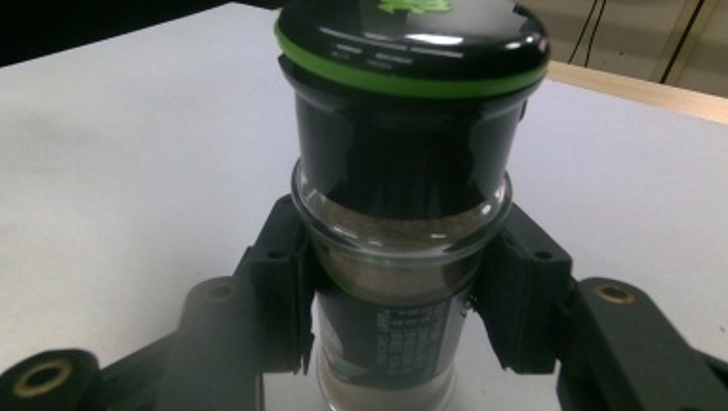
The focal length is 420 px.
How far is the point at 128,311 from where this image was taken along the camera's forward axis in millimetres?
160

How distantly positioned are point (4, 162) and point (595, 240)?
325mm

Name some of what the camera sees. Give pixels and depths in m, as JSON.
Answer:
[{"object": "jar", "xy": [399, 206], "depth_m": 0.054}]

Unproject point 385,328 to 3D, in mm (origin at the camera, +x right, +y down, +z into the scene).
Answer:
(4, 21, 71)

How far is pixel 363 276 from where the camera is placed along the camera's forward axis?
6.3 cm

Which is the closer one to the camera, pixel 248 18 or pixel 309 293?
pixel 309 293

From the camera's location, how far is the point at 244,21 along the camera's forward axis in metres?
0.444

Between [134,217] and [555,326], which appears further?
[134,217]

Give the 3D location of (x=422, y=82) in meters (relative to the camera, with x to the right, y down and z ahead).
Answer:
(0.006, -0.013, 0.042)

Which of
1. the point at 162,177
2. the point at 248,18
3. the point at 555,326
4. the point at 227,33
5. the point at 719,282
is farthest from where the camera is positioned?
the point at 248,18

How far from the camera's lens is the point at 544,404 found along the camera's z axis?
13.3cm

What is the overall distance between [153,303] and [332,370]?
0.341ft

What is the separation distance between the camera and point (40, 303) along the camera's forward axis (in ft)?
0.533

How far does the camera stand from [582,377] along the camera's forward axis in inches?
2.53

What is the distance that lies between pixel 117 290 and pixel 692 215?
26.3cm

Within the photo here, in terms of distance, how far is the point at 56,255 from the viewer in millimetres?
182

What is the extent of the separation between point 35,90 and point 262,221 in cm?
26.2

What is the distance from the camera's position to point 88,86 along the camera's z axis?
0.323 m
